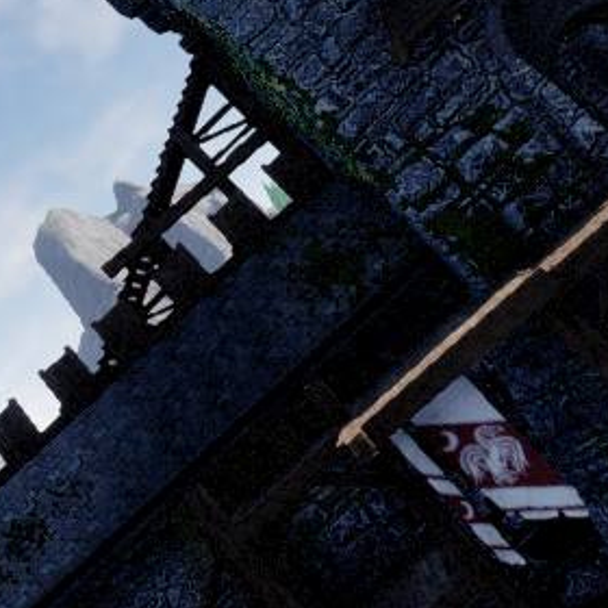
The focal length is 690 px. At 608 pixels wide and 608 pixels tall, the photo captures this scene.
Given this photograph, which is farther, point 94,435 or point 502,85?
point 94,435

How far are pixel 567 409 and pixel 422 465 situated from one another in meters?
3.24

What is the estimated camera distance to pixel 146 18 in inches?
947

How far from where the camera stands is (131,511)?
16267mm

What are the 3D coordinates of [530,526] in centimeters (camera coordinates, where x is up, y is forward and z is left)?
(-463, 1661, -463)

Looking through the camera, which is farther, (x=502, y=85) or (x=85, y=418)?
(x=85, y=418)

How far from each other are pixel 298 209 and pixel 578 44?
35.0 feet

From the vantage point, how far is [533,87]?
13966mm

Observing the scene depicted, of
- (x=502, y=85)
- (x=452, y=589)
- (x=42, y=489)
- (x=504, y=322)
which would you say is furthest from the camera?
(x=42, y=489)

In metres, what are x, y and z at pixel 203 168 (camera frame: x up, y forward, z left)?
(3.68, 18.22, 2.78)

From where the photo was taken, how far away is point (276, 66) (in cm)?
1463

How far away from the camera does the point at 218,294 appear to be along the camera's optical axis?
16.5m

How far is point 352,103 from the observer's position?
14459 millimetres

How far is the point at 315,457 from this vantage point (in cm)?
1322

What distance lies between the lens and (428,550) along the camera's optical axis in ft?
51.6

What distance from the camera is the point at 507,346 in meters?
13.7

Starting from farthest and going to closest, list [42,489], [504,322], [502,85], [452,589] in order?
[42,489]
[502,85]
[452,589]
[504,322]

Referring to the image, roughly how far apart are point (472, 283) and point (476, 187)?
2211 mm

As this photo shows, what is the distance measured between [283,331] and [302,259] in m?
1.73

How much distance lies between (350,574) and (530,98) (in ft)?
35.5

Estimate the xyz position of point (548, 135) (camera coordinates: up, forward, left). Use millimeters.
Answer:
(3326, 14153, -4562)

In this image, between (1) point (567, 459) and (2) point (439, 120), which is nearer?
(1) point (567, 459)

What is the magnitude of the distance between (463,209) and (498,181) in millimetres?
842
